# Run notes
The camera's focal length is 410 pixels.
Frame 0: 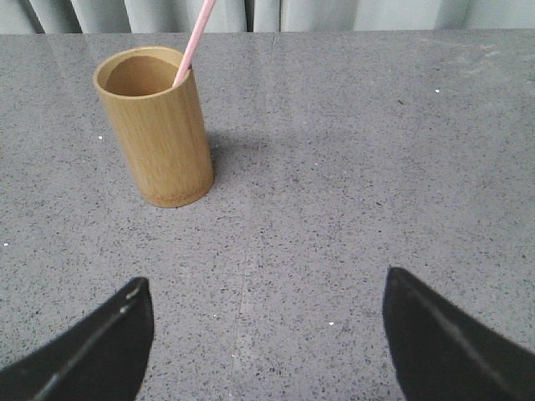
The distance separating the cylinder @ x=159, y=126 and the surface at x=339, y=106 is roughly 25.9 centimeters.
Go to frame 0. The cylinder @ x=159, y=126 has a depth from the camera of 33.0 centimeters.
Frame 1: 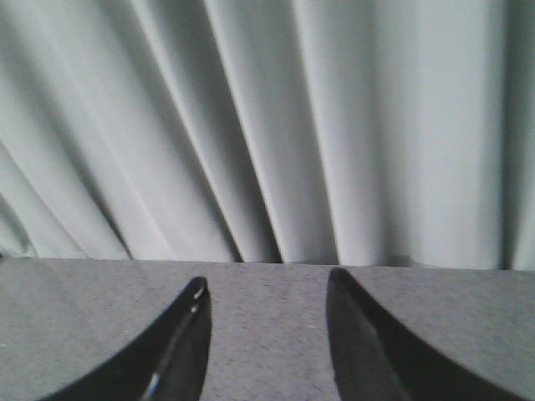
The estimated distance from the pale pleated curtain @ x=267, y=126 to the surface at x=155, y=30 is 15.6 centimeters.
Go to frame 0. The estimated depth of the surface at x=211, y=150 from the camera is 46.4 centimeters.
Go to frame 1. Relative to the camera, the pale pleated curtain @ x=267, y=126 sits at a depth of 48.0 centimeters.
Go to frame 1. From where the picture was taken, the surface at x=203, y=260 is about 63.0 centimeters away.
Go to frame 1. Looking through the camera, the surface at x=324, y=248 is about 57.8 centimeters away.
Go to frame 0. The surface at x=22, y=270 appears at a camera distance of 36.4 centimeters.
